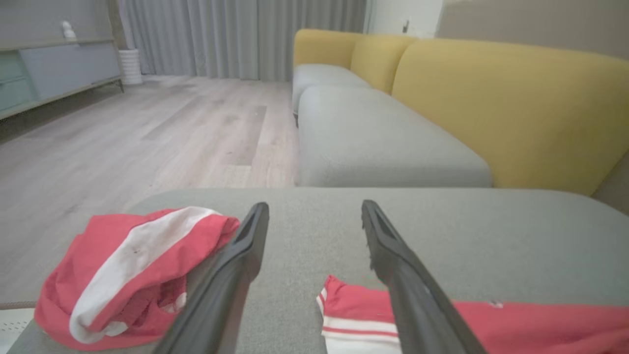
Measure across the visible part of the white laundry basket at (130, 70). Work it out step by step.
Real size: about 36.2 cm
Edges: (129, 50), (132, 84)
Size in the image = sqrt((132 - 129)^2 + (84 - 50)^2) = 34 px
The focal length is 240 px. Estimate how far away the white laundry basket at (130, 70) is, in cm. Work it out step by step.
Depth = focal length * real size / size in the image = 240 * 36.2 / 34 = 255.5 cm
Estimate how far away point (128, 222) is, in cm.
26.8
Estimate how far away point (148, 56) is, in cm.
324.1
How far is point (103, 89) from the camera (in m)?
2.49
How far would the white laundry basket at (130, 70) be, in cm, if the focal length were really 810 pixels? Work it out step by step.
Depth = focal length * real size / size in the image = 810 * 36.2 / 34 = 862.4 cm
